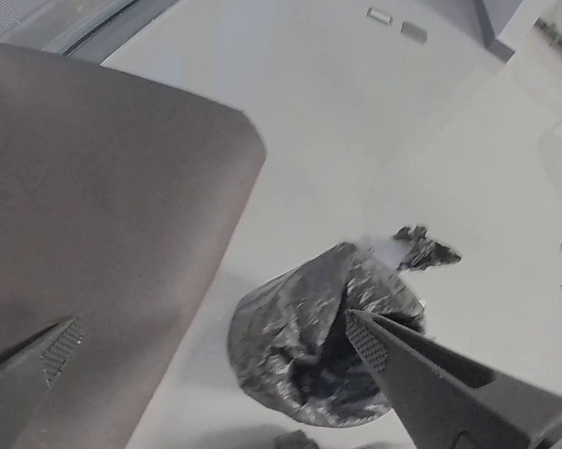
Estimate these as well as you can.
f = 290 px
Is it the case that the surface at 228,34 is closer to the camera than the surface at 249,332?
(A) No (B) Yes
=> A
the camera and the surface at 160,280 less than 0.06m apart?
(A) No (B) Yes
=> A
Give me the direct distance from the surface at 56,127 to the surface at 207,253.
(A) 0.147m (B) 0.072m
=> A
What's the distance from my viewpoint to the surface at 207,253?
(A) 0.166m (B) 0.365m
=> A
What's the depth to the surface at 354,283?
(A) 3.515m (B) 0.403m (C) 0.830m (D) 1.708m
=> B
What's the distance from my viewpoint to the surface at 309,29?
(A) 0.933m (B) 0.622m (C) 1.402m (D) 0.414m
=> A
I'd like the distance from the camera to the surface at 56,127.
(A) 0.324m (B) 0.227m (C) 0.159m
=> C
